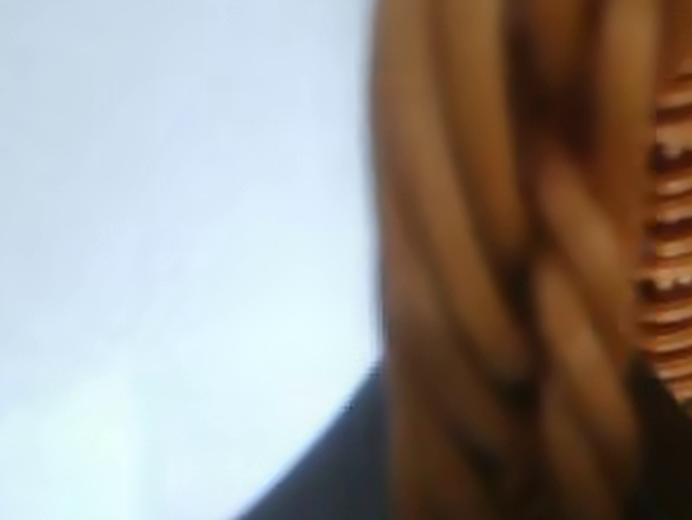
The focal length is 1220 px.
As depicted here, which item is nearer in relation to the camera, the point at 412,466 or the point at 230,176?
the point at 412,466

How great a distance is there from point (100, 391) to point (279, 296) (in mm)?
28

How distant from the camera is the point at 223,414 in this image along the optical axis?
18.0 cm

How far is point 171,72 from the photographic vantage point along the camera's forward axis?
156 millimetres

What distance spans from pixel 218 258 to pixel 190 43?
3.0 centimetres

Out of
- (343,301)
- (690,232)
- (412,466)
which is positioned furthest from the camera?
(343,301)

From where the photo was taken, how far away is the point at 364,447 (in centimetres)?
9.5

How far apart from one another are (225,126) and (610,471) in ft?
0.278

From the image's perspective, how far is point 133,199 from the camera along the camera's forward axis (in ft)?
0.538

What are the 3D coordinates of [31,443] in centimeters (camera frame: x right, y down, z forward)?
(-4.3, 2.5, 18.1)

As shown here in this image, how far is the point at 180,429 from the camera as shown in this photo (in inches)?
7.13

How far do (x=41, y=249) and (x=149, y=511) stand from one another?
45 millimetres

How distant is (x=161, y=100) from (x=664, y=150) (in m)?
0.063

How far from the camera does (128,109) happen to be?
158mm

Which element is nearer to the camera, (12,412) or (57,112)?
(57,112)

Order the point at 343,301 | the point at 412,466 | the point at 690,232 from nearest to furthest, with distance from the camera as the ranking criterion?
the point at 412,466 → the point at 690,232 → the point at 343,301

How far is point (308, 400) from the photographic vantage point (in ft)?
0.588

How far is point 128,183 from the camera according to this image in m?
0.163

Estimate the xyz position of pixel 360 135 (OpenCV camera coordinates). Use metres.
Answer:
(0.002, -0.016, 0.160)

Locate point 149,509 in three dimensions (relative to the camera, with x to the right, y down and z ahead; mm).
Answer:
(-28, 36, 188)

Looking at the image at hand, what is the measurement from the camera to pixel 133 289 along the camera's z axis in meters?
0.170

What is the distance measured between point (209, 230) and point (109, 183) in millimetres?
14

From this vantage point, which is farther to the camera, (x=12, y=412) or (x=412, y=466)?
(x=12, y=412)
